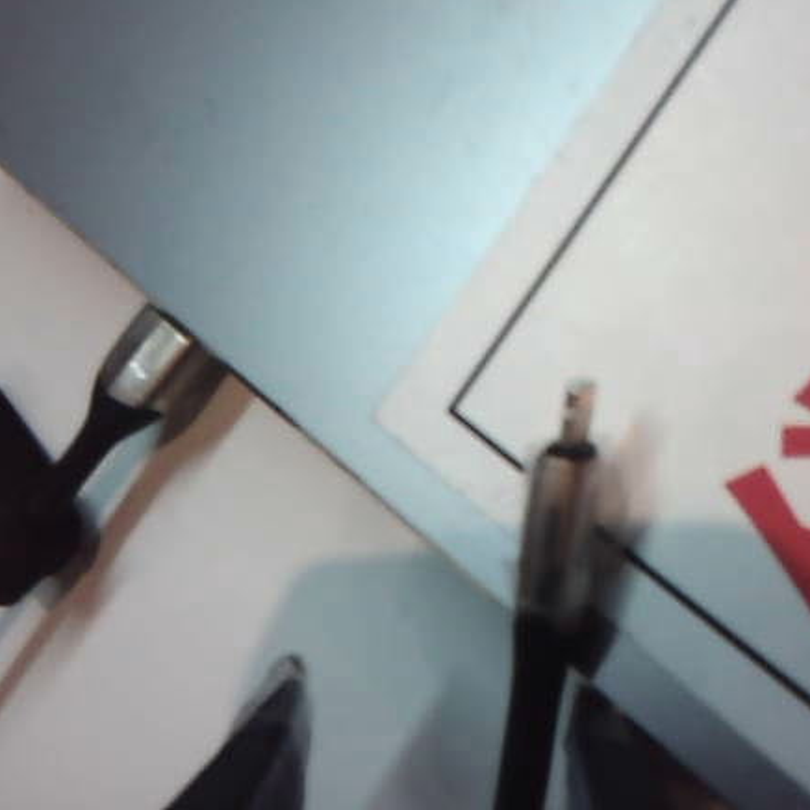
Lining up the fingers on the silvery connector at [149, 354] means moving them 50 mm left and 15 mm up.
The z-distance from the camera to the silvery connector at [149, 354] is 135 mm.
